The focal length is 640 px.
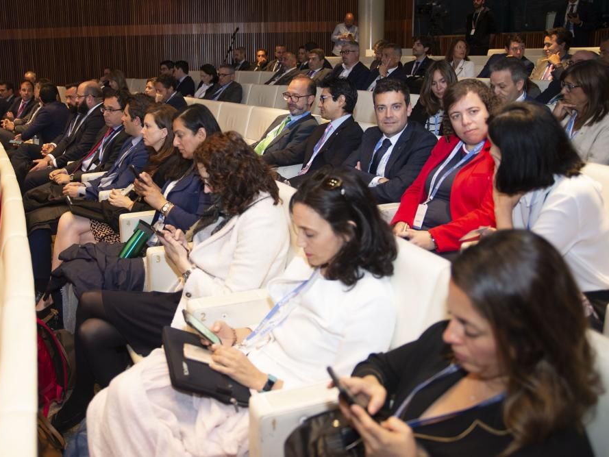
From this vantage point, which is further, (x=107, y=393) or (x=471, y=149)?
(x=471, y=149)

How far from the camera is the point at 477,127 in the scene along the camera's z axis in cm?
303

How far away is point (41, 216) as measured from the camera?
437 centimetres

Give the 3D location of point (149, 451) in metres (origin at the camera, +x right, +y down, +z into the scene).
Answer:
(-0.47, 0.67, 1.95)

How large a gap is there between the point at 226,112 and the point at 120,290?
3.48 metres

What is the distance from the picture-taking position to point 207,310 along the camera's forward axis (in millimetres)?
2364

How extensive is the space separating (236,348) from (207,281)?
0.49m

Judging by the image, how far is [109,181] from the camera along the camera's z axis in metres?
4.66

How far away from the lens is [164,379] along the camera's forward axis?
2.07 metres

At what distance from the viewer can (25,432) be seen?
124 centimetres

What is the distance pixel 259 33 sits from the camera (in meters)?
13.6

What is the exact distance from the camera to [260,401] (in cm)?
168

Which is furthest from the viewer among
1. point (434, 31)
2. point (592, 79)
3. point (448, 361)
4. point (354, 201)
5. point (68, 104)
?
point (434, 31)

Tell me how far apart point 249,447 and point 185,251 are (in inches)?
49.6

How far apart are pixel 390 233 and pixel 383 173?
6.30ft

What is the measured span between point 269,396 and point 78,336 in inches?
52.4

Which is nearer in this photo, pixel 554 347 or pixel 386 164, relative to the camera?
pixel 554 347

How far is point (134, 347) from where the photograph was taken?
2.68m

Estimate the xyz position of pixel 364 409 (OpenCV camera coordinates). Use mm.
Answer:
(138, 414, 1468)

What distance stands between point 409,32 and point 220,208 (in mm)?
11025

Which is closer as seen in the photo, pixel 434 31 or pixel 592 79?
pixel 592 79

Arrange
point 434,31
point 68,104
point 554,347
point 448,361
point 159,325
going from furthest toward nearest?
point 434,31 → point 68,104 → point 159,325 → point 448,361 → point 554,347

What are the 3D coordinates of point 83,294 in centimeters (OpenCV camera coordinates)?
(-97, 29, 284)
